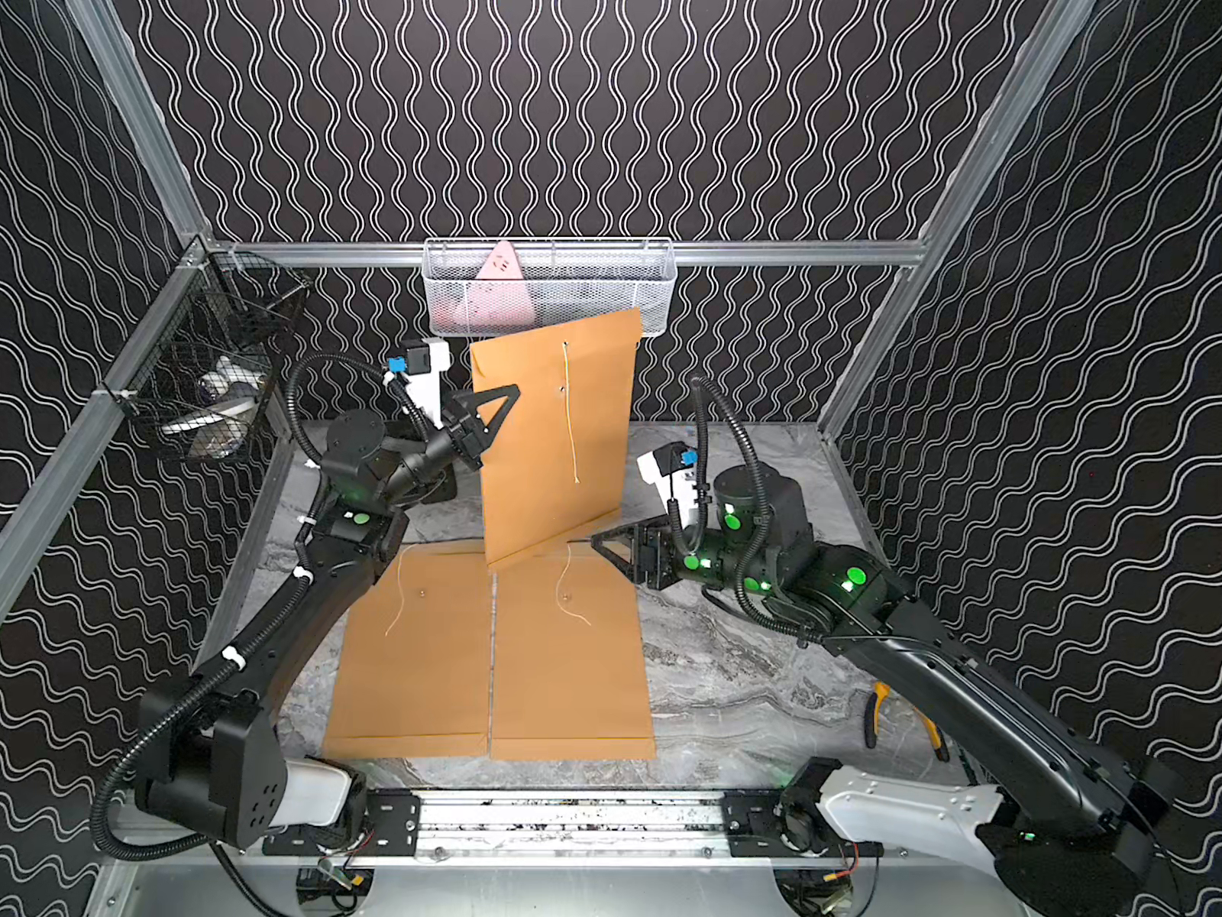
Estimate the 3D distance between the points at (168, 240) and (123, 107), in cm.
17.3
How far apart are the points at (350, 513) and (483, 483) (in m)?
0.172
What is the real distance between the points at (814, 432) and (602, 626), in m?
0.673
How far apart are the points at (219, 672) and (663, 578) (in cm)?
39.7
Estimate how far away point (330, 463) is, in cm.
53.5
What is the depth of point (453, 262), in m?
0.940
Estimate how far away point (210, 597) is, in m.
0.988
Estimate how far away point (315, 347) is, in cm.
111.9
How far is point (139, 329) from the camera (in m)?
0.795
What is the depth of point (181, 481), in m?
0.901
